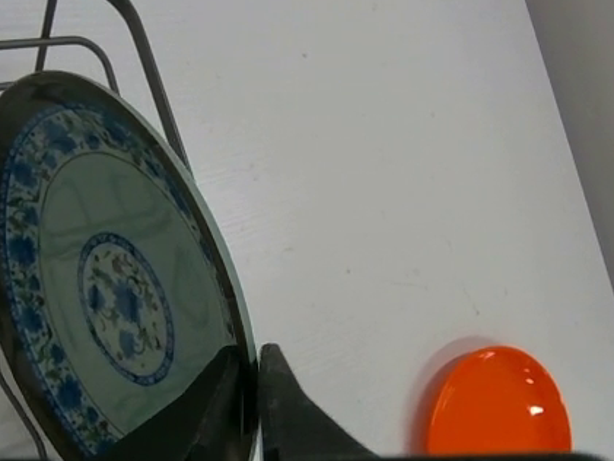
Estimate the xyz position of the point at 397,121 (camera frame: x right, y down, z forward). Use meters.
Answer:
(0.068, -0.081, 0.450)

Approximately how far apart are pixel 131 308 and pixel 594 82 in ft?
1.774

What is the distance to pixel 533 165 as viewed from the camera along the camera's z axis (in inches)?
20.66

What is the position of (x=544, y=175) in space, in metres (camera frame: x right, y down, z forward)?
(0.211, -0.048, 0.531)

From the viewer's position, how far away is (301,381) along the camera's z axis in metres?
0.358

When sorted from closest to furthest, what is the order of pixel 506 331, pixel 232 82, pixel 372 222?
pixel 232 82, pixel 372 222, pixel 506 331

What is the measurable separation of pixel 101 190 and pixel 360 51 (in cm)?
30.4

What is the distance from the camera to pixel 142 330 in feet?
0.612

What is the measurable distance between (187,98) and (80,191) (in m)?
0.185

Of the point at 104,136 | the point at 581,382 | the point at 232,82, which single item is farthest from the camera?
the point at 581,382

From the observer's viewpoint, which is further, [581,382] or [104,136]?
[581,382]

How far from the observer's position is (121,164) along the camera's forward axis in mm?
178

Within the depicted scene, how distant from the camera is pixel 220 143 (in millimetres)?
368

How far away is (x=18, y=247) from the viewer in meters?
0.216

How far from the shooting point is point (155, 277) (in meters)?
0.180

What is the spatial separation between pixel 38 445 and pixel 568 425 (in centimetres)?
39.4

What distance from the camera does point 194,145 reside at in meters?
0.358

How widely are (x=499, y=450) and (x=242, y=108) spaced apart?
314 millimetres

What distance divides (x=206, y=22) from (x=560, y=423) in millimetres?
401

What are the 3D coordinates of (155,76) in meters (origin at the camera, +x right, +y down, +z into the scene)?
(-0.060, -0.061, 0.230)

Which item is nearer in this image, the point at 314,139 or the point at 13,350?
the point at 13,350

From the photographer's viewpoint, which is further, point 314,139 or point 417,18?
point 417,18

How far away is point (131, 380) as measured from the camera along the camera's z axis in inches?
7.62
